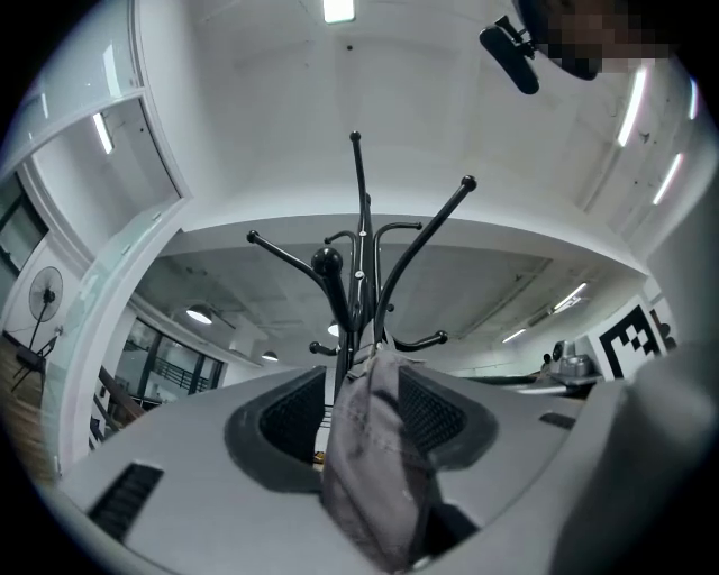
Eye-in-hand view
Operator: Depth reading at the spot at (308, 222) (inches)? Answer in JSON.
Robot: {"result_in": 36.6}
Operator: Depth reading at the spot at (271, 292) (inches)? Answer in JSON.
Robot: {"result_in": 135.4}
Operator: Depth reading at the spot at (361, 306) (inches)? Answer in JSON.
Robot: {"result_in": 7.9}
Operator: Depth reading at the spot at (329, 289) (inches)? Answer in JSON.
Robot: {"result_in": 4.6}
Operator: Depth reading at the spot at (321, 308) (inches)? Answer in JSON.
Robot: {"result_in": 151.7}
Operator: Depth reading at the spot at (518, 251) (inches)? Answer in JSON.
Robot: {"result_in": 39.2}
